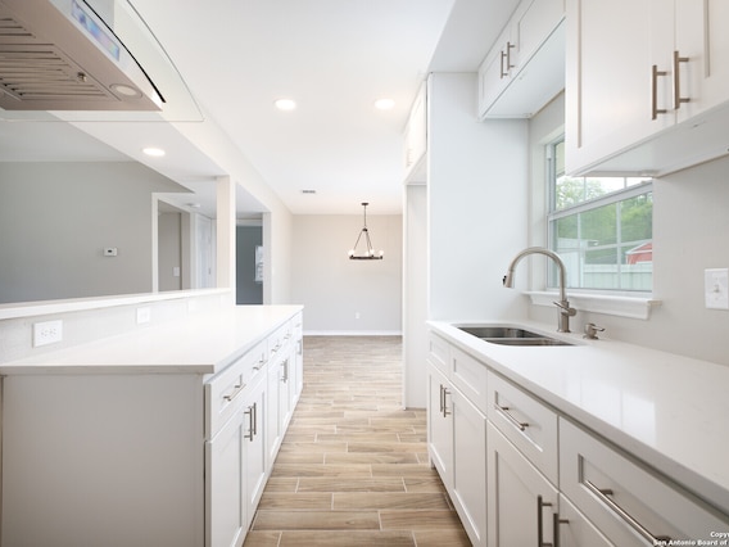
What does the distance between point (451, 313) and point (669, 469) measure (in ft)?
5.63

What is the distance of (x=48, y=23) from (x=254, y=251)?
8.91 meters

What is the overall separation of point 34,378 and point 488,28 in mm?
2410

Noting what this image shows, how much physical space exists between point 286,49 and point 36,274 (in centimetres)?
376

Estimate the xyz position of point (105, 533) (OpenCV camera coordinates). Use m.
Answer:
(-0.80, 0.80, 1.14)

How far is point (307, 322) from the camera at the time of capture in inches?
306

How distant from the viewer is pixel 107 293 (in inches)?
166

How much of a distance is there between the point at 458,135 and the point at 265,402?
75.3 inches

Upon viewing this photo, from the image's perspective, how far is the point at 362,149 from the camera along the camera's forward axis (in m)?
3.91

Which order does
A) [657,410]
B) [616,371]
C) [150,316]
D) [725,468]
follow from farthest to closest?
[150,316]
[616,371]
[657,410]
[725,468]

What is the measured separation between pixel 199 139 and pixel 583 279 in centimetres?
277

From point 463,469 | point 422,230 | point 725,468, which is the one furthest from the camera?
point 422,230

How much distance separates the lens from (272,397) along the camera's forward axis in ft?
7.44

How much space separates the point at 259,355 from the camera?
76.5 inches

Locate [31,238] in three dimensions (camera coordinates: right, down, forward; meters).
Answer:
(-3.50, -0.37, 3.87)

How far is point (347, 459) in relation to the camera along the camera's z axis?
2.43 meters

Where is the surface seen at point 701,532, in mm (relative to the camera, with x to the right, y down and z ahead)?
(481, 370, 554)

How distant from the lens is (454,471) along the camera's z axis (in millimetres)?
1779

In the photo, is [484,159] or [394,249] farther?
[394,249]

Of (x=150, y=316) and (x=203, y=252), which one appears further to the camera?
(x=203, y=252)

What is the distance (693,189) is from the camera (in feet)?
4.02

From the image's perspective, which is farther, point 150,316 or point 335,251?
point 335,251

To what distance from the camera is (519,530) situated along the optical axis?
3.62 ft
